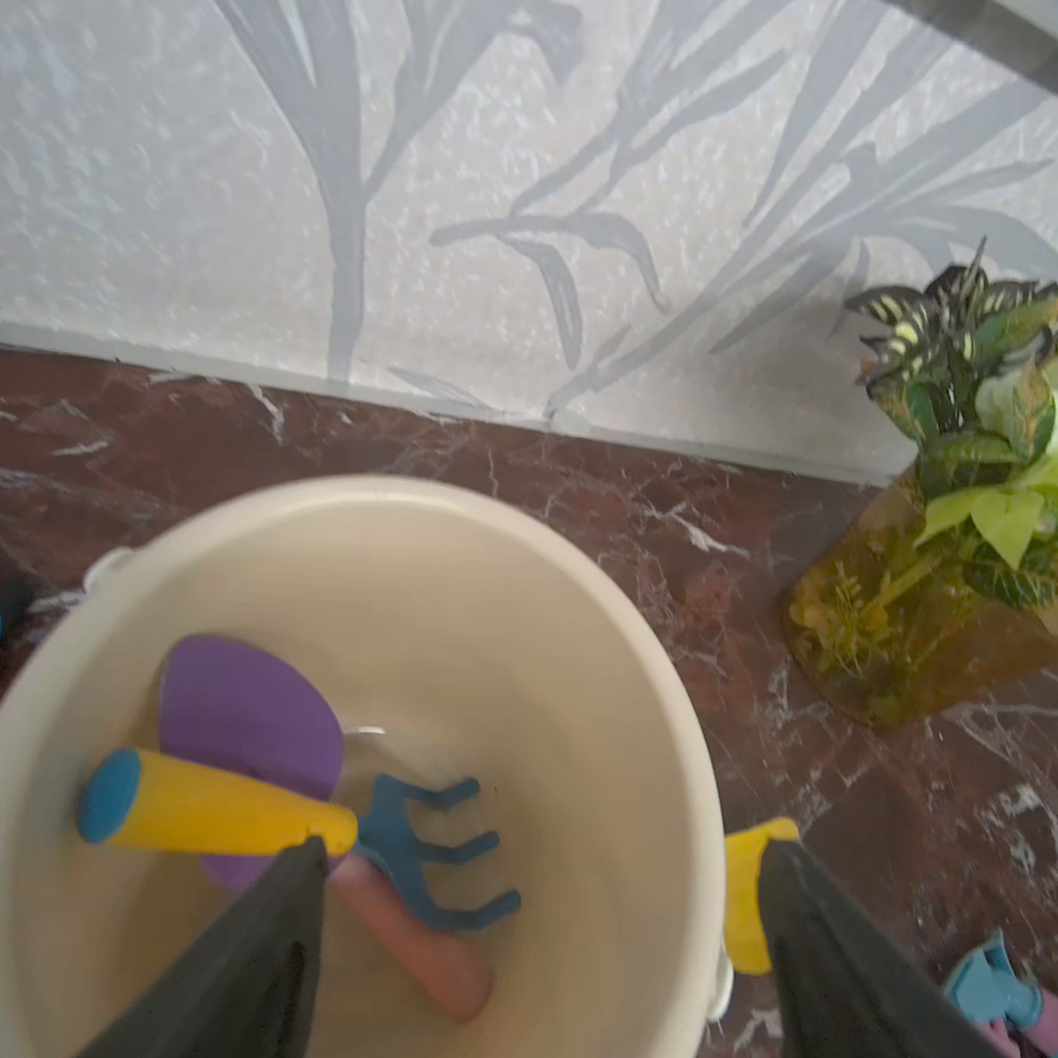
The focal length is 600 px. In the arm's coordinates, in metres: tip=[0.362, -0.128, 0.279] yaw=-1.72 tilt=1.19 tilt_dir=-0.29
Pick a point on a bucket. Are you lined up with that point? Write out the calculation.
Bucket: at (335, 501)
Going straight down, the gripper lands at: (354, 1002)
Error right in the image ≈ -0.051 m
Error up in the image ≈ 0.132 m
Image right, in the arm's axes = (cos(yaw), sin(yaw)) = (cos(-1.72), sin(-1.72)) = (-0.149, -0.989)
Image up, in the arm's axes = (-sin(yaw), cos(yaw)) = (0.989, -0.149)
Move = error right × image right + error up × image up = -0.051 × (-0.149, -0.989) + 0.132 × (0.989, -0.149) = (0.138, 0.031) m
Goal = tip + move = (0.362, -0.128) + (0.138, 0.031) = (0.500, -0.097) m
Distance to move = √(0.138² + 0.031²) = 0.141 m
Lined up (within 0.02 m)? 0.141 ≥ 0.02, so no
